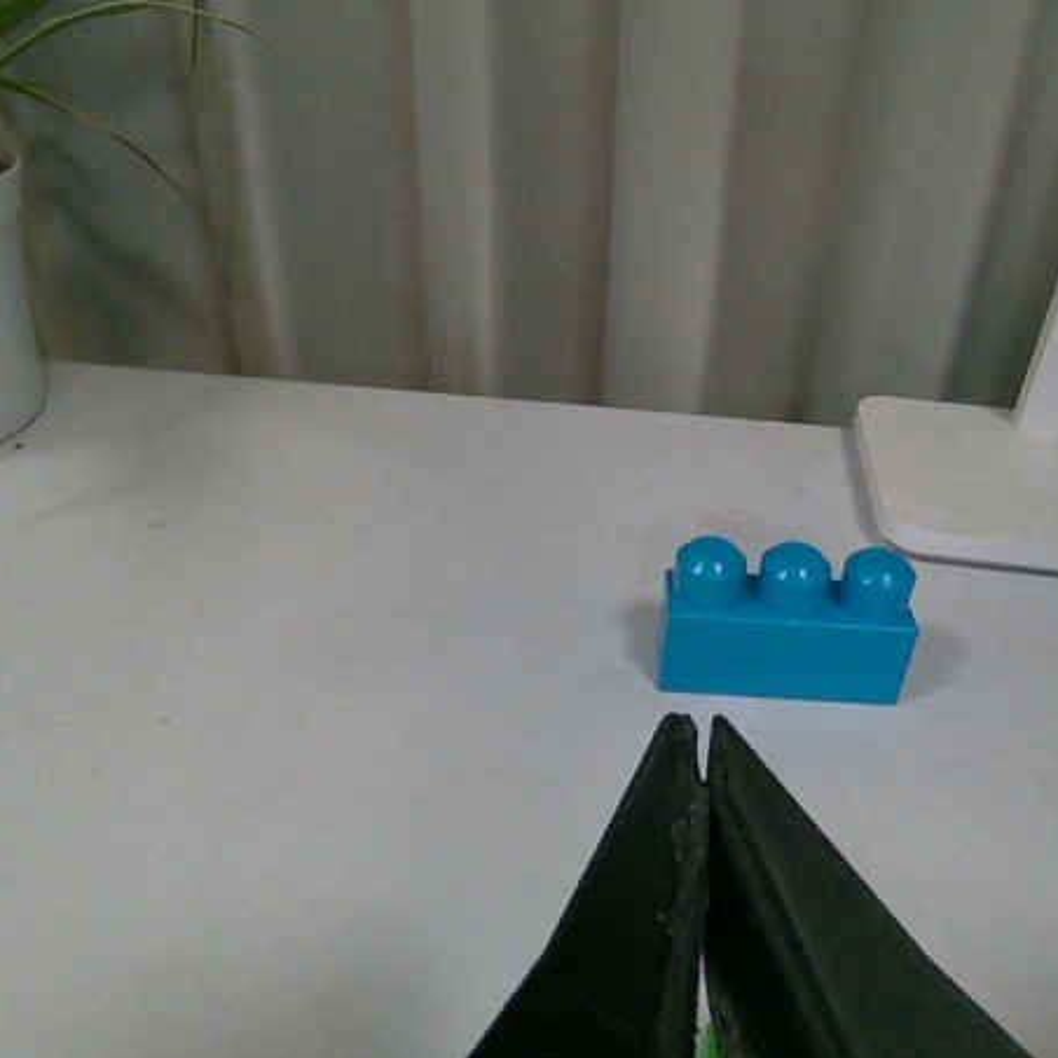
The blue brick — how wide is it in reality? (Unit: inches) Leave out the unit.
Answer:
2.5
What's the overall length of the blue brick? (Unit: inches) Leave out the unit.
Answer:
3.8
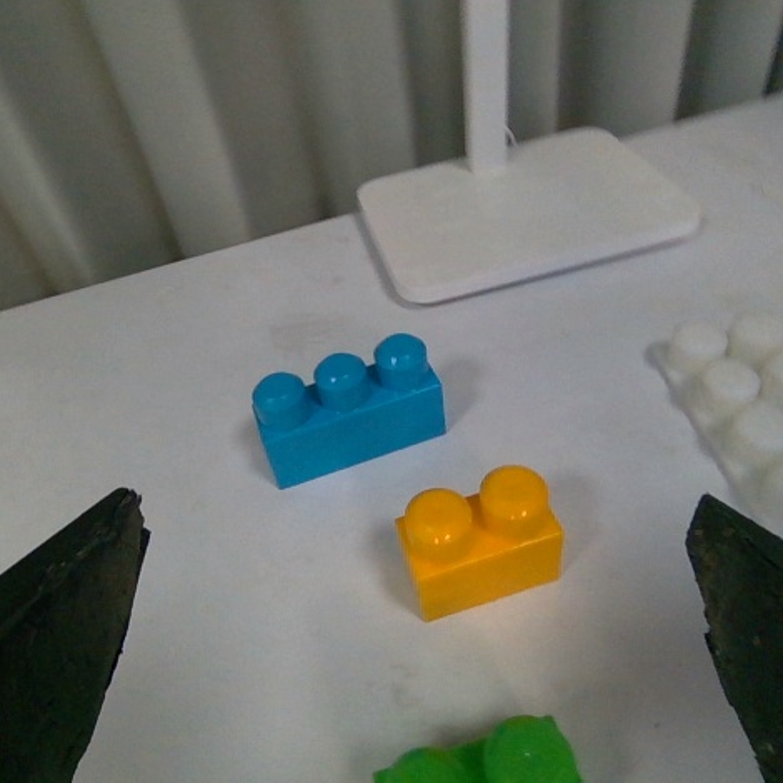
The yellow block — how wide is it in reality? (Unit: inches) Leave out the unit.
Answer:
2.5
